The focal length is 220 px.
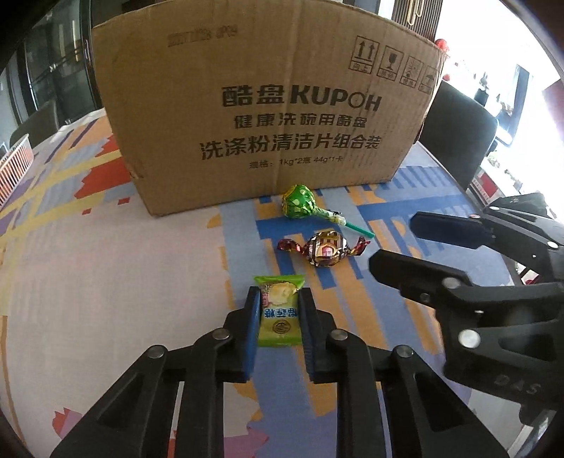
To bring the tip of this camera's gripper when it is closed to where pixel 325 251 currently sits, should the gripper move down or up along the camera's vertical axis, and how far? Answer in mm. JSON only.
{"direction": "up", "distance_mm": 27}

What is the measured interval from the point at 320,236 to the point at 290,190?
0.04m

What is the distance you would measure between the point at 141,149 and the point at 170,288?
8.8cm

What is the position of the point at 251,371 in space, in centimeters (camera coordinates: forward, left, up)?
(6.9, 1.0, -4.8)

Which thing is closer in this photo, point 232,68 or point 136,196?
point 232,68

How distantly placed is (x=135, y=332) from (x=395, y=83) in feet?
0.76

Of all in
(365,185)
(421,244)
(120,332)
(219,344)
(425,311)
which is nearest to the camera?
(219,344)

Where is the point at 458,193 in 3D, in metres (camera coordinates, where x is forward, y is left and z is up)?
(0.216, -0.244, 0.063)

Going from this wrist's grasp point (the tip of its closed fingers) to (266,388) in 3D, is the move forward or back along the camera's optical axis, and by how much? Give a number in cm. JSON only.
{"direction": "back", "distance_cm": 3.3}

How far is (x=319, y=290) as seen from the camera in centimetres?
13.3

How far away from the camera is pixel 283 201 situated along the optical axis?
152 mm

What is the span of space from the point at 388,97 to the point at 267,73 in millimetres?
84

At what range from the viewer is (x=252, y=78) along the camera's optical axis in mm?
88

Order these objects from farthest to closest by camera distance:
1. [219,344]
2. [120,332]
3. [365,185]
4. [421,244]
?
[365,185], [421,244], [120,332], [219,344]

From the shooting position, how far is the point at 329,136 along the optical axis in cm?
13.4

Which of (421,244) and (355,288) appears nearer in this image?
(355,288)

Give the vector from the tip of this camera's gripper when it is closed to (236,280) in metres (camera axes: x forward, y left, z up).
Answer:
(0.003, 0.027, 0.009)

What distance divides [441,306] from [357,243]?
8.3cm

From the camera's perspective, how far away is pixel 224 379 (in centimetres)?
6.4

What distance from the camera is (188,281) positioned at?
5.09 inches

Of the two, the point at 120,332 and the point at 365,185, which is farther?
the point at 365,185

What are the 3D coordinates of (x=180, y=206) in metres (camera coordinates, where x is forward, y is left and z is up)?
(0.152, 0.075, 0.026)

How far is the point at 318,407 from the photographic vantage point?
0.303 feet

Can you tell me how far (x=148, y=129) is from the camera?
0.09 metres

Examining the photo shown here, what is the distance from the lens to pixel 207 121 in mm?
102

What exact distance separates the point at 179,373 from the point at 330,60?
162mm

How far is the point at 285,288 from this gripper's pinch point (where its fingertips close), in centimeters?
1.4
